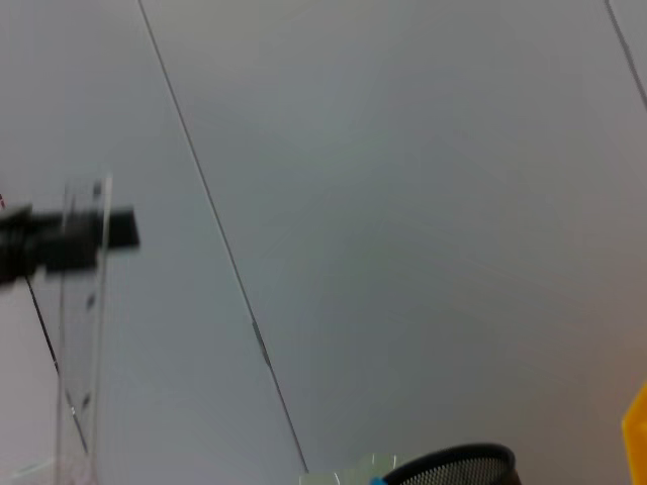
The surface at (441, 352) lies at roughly 20in from the camera.
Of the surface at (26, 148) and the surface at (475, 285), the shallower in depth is the surface at (475, 285).
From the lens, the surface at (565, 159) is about 17in away.
